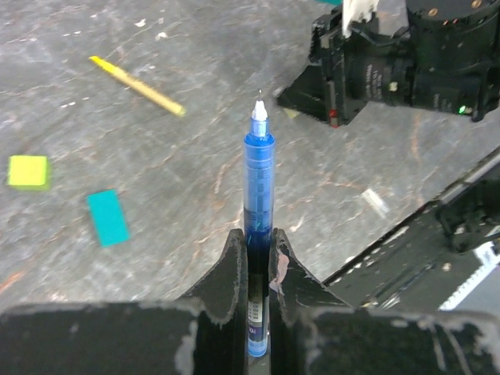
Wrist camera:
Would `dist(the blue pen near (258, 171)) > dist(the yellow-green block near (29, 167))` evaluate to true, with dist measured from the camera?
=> no
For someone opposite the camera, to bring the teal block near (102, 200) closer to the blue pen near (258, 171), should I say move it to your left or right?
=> left
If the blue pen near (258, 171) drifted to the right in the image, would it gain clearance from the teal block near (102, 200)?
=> yes
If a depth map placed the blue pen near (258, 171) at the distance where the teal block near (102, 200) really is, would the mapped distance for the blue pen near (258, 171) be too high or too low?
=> too high
